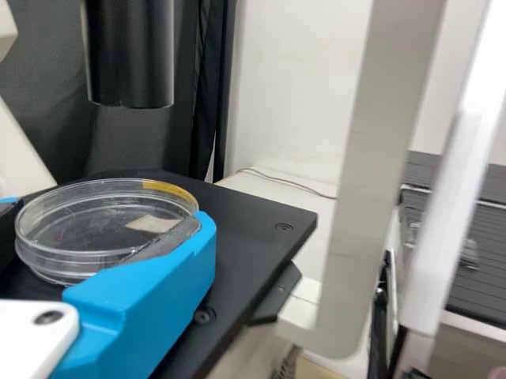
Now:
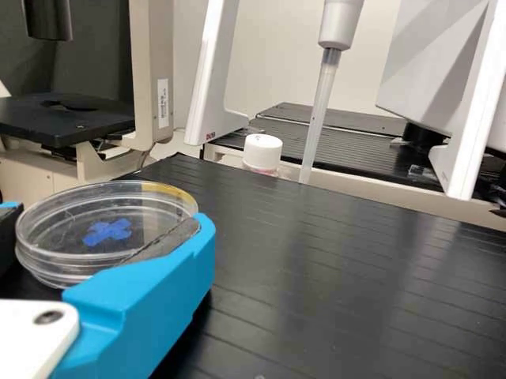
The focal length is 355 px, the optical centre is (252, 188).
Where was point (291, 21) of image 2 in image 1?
out of view
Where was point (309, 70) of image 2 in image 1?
out of view
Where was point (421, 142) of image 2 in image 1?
out of view
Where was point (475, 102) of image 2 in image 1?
out of view
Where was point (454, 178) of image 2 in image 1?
out of view
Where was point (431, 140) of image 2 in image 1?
out of view
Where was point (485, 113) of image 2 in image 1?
out of view
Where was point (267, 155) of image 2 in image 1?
out of view
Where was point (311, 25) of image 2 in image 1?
out of view
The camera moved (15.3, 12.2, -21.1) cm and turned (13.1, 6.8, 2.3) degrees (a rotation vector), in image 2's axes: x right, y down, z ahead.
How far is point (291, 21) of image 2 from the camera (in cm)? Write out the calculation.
Match in image 1: out of view, so can't triangulate
Depth ≈ 108.9 cm
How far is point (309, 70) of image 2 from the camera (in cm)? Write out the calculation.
Match in image 1: out of view, so can't triangulate
Depth ≈ 111.5 cm
